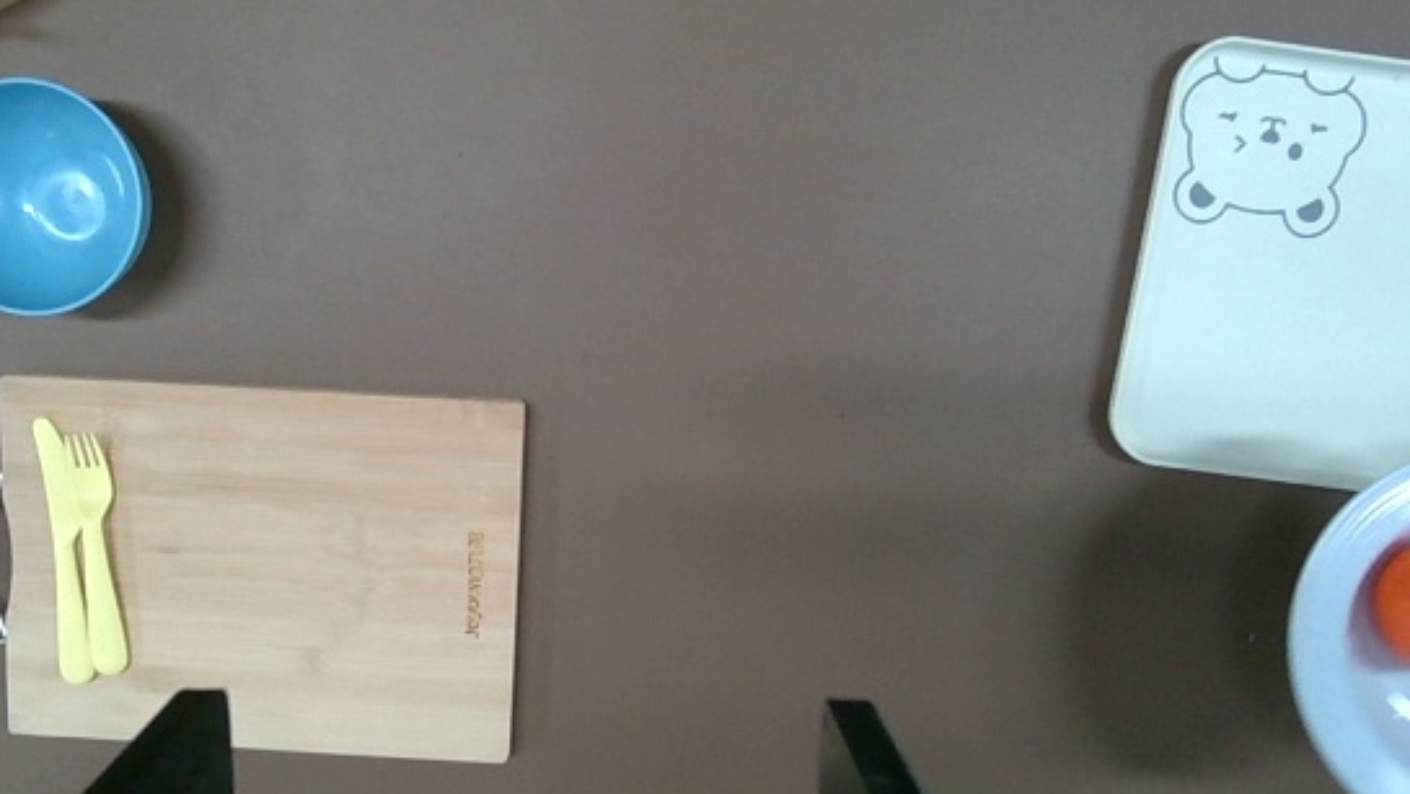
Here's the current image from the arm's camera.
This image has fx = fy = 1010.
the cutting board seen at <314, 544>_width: 12.7 inches
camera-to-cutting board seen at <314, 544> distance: 25.1 inches
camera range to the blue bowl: 23.8 inches
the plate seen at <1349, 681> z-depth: 20.9 inches
